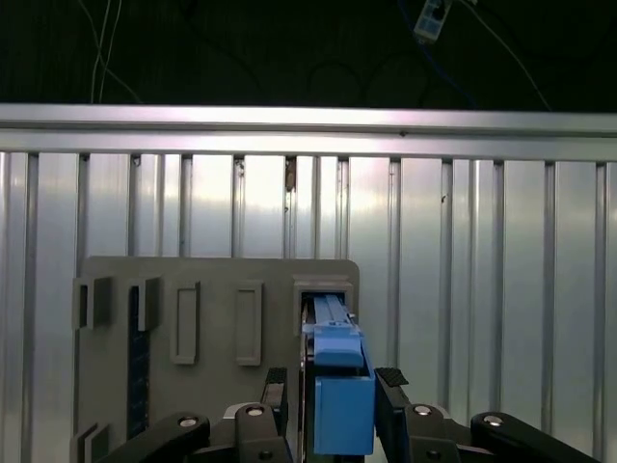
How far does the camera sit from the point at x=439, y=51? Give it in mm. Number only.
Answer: 1126
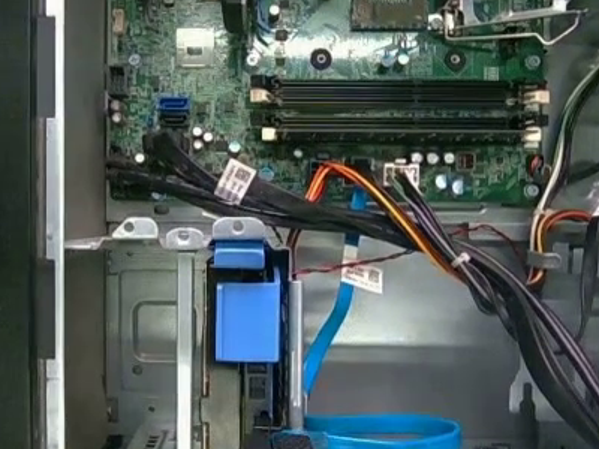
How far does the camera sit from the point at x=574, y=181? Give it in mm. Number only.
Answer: 359
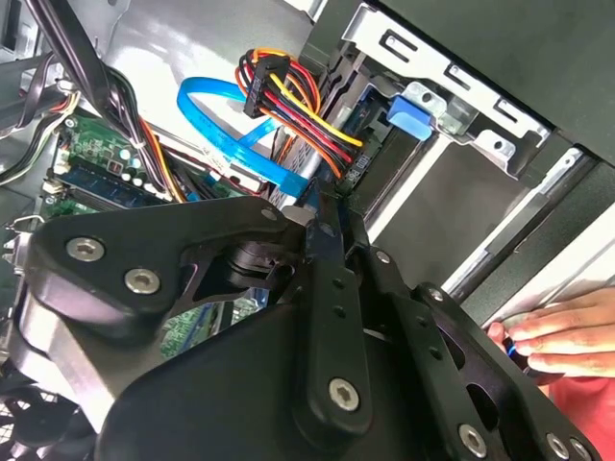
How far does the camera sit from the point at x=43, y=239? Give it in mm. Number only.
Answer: 66
